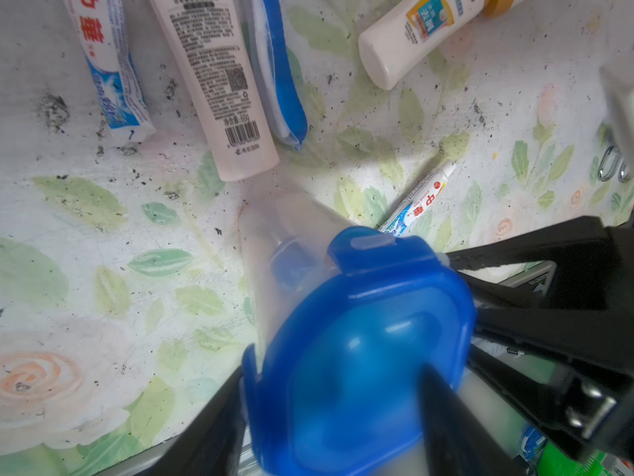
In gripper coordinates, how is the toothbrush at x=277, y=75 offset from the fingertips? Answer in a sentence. That's 3.7 centimetres to the left, 9.4 centimetres up and 12.6 centimetres forward.
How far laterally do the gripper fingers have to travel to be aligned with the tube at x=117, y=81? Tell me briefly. Close to 11.1 centimetres to the left.
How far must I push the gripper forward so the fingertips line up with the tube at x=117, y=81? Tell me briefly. Close to 8.9 centimetres.
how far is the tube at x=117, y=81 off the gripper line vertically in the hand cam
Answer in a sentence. Offset is 9.0 centimetres up.
